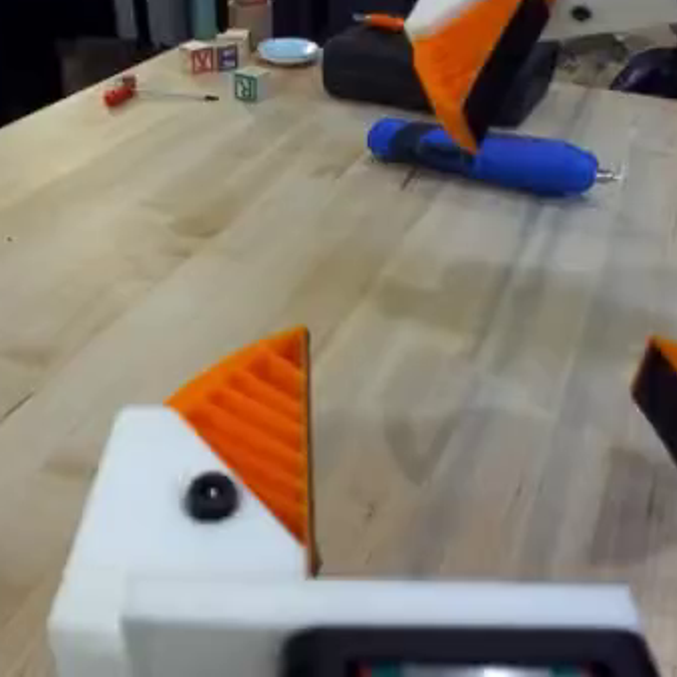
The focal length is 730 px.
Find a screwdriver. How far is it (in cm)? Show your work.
Pixel: (537, 165)
Edges: (368, 138), (616, 180)
Size in pixels = √((616 - 368)² + (180 - 138)²) = 252 px
True size ≈ 23.2 cm
Distance from the camera = focal length · true size / size in pixels = 730 · 23.2 / 252 = 67.2 cm
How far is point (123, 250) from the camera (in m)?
0.567
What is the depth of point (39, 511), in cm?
36.2
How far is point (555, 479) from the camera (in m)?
0.383
